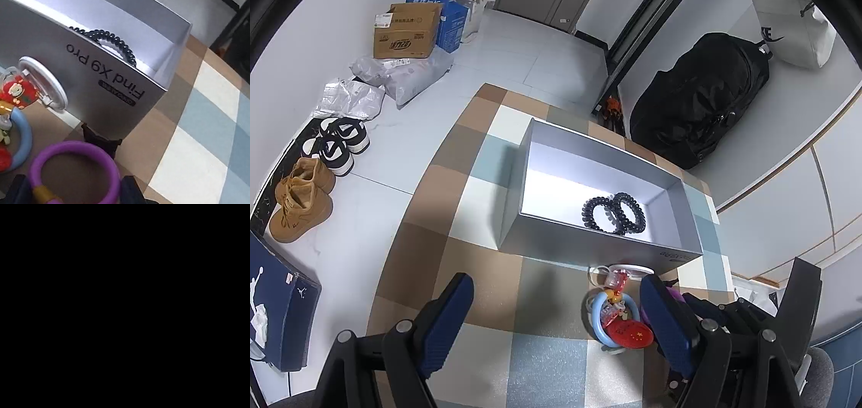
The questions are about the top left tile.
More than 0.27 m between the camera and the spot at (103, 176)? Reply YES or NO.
NO

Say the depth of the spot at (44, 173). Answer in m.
0.121

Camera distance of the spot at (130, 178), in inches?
4.4

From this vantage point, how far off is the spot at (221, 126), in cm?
21.2

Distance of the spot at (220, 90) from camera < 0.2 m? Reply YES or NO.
NO

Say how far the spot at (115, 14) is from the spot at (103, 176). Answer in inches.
5.4

